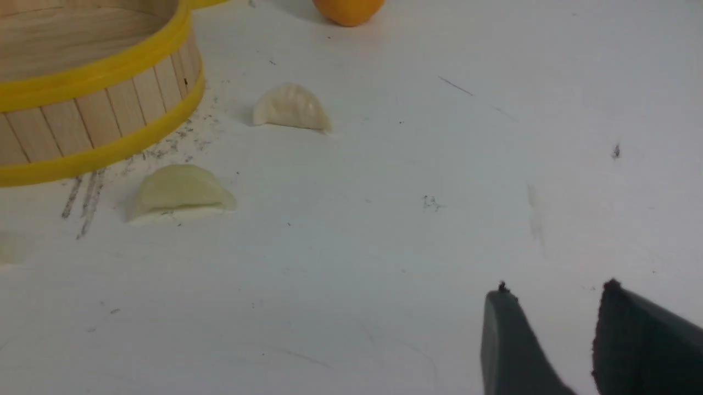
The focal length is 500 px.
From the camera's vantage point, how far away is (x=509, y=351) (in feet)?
0.28

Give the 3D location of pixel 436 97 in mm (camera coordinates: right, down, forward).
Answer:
(60, -87, 396)

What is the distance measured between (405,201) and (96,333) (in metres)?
0.18

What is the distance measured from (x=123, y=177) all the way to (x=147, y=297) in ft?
0.34

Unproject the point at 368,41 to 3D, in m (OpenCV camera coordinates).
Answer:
(0.006, -0.155, 0.466)

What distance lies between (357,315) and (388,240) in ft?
0.18

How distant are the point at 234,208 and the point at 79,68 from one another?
11.9 cm

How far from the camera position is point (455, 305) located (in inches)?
9.97

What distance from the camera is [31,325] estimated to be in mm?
242

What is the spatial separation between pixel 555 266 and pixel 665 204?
9.6 cm

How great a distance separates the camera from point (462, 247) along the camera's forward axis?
0.924ft

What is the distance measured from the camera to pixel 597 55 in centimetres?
44.8

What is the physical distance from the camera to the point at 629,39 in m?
0.47

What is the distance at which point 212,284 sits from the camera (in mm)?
261

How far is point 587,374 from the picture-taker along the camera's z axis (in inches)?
8.93

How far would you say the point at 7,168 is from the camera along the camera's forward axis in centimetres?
30.5

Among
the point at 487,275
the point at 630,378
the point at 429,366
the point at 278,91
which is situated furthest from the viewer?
the point at 278,91

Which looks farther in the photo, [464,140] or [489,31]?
[489,31]

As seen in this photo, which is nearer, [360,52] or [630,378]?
[630,378]

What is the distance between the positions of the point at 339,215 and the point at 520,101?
0.19 meters

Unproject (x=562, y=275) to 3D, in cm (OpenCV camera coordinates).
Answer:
(10.8, 3.7, 26.8)

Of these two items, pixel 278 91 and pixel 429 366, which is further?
pixel 278 91

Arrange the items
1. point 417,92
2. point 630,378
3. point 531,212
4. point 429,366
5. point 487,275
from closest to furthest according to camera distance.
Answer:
point 630,378 → point 429,366 → point 487,275 → point 531,212 → point 417,92
